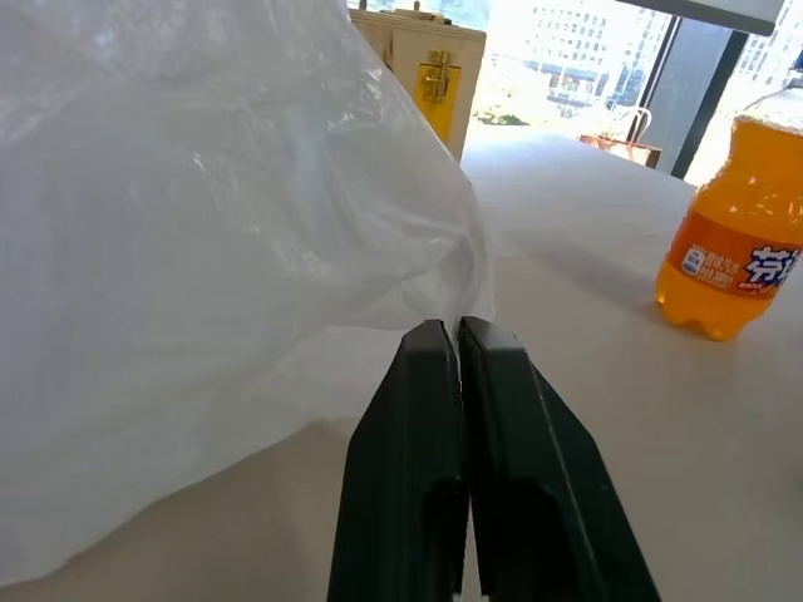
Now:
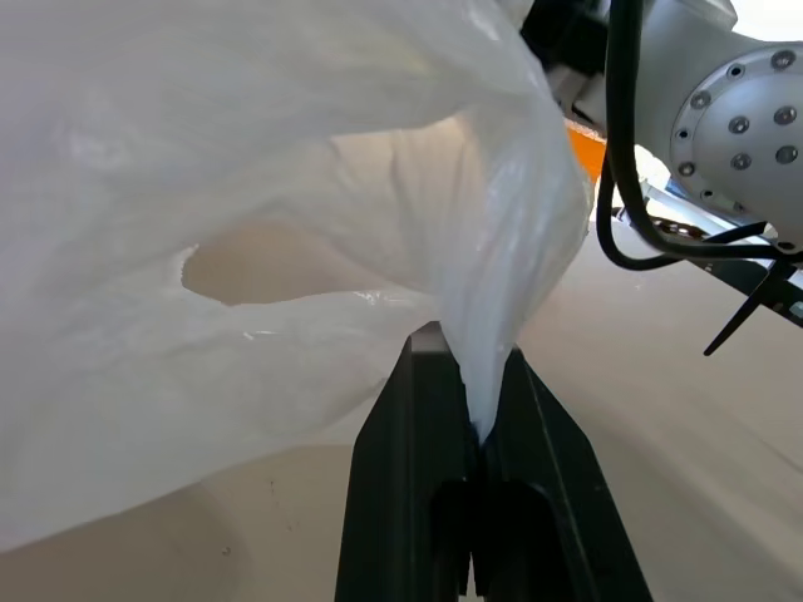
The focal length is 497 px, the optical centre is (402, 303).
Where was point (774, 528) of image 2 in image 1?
out of view
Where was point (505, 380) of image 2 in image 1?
on the gripper
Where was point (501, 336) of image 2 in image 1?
moved
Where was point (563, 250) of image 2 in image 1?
moved
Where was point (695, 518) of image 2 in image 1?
out of view
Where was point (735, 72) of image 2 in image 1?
out of view
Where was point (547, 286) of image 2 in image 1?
moved
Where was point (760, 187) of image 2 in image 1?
out of view
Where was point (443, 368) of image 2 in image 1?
on the gripper
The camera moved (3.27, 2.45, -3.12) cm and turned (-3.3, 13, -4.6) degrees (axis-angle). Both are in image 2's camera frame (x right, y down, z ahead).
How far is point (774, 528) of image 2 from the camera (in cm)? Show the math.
Same point in image 1: out of view, so can't triangulate
Estimated depth ≈ 23.2 cm
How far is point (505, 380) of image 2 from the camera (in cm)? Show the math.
Same point in image 1: it moves with the camera, so can't triangulate
Estimated depth ≈ 6.8 cm
